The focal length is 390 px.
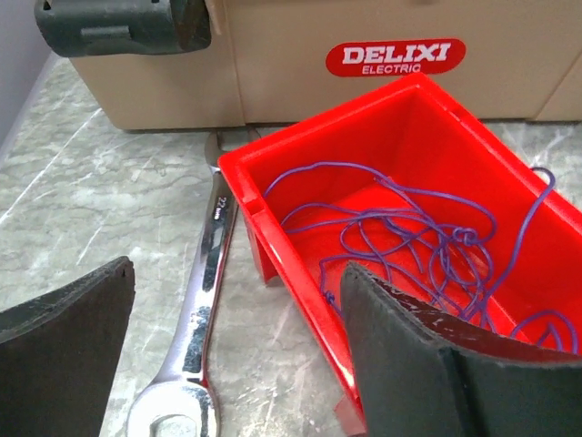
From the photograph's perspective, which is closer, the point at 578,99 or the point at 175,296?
the point at 175,296

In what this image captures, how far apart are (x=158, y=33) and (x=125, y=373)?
0.583ft

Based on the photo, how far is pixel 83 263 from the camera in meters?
0.25

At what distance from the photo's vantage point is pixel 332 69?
245 millimetres

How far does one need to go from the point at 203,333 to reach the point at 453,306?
14.0 centimetres

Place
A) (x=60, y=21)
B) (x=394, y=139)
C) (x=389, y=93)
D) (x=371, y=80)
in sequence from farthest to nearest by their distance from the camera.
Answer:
(x=371, y=80) → (x=394, y=139) → (x=389, y=93) → (x=60, y=21)

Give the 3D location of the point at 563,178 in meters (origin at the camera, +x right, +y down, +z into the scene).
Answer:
(0.177, -0.026, 0.273)

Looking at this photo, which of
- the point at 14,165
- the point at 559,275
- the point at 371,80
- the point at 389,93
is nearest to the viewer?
the point at 559,275

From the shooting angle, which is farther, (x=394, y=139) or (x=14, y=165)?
(x=14, y=165)

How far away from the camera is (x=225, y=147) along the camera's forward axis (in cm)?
29.1

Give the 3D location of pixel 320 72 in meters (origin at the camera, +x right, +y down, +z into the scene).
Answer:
(0.018, -0.091, 0.247)

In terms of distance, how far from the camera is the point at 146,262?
247 millimetres

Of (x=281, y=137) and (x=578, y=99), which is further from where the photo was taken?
(x=578, y=99)

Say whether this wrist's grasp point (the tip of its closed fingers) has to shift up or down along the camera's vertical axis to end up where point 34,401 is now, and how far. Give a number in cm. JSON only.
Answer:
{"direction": "down", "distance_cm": 2.0}

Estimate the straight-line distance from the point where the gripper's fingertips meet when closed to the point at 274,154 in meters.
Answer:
0.07

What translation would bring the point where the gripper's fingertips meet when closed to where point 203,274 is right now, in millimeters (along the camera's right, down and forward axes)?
(-33, 16, 89)

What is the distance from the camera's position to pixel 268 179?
0.690ft

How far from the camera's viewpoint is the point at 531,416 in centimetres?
5.5

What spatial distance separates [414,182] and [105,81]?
0.690 feet

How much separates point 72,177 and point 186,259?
4.74 inches

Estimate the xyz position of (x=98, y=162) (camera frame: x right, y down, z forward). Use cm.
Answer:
(-14.9, -4.3, 29.0)

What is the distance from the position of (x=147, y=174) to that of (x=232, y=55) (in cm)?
10.8

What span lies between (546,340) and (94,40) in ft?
0.80

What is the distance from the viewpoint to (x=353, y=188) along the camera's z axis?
26.0 centimetres

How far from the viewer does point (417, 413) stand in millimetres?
83

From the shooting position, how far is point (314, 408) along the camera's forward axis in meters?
0.20

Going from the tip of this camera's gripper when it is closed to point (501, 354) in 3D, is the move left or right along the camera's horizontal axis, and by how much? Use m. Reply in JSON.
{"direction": "right", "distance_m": 0.056}
